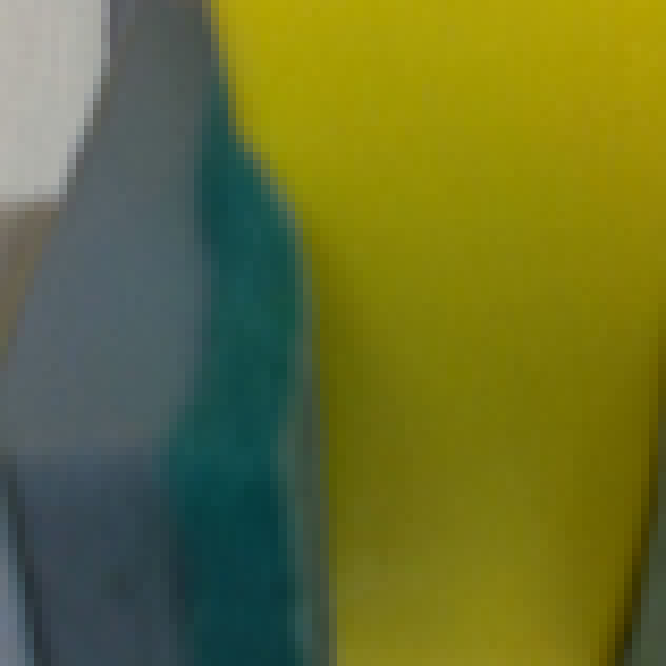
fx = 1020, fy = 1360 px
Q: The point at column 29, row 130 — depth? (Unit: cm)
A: about 27.2 centimeters
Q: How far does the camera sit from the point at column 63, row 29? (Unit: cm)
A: about 26.3 centimeters
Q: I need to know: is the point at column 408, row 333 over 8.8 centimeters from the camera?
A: no
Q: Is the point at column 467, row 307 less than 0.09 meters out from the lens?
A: yes
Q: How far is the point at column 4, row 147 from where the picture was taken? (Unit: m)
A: about 0.273 meters
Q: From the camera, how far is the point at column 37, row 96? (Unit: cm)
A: about 26.9 centimeters
